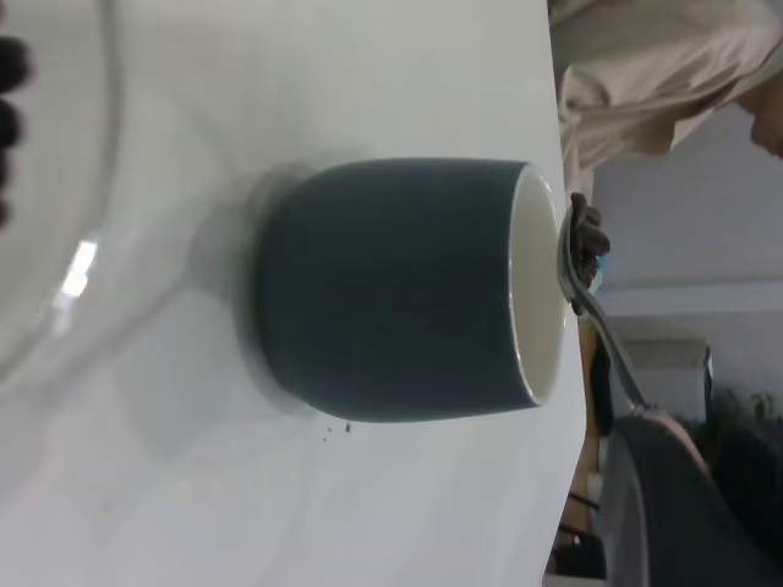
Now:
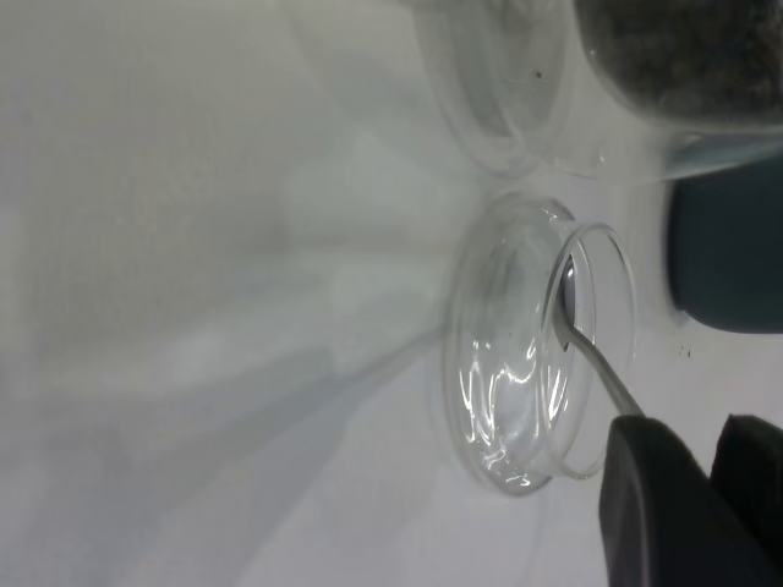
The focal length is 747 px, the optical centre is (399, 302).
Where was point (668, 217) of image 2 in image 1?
[246, 275]
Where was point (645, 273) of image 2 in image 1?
[202, 376]
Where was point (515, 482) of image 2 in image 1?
out of view
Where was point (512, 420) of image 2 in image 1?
out of view
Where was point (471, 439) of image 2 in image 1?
out of view
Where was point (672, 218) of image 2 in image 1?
[252, 276]
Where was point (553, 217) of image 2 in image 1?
out of view
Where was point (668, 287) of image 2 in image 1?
[271, 368]
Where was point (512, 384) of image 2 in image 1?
out of view
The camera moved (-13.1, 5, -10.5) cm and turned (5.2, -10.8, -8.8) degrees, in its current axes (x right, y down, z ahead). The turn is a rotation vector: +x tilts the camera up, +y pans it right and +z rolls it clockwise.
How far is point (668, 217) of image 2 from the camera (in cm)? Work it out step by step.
Same point in image 1: (246, 275)
Lens distortion: small
With the camera's turn undone = (246, 275) rotated by (-5.2, 10.8, 8.8) degrees = (389, 331)
Shift in x = 389 - 668 = -279 px
Pixels from centre = 389 - 399 = -10 px
Depth = (focal length × move right - pixels from centre × move ahead) / shift = (747 × (-13.1) - (-10) × (-10.5)) / (-279) = (-9785.7 - 105) / (-279) = -9890.7 / (-279) = 35.5 cm
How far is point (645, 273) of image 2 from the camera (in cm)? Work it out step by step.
Same point in image 1: (202, 376)
Lens distortion: small
With the camera's turn undone = (202, 376) rotated by (-5.2, 10.8, 8.8) degrees = (331, 422)
Shift in x = 331 - 645 = -314 px
Pixels from centre = 331 - 399 = -68 px
Depth = (focal length × move right - pixels from centre × move ahead) / shift = (747 × (-13.1) - (-68) × (-10.5)) / (-314) = (-9785.7 - 714) / (-314) = -10499.7 / (-314) = 33.4 cm
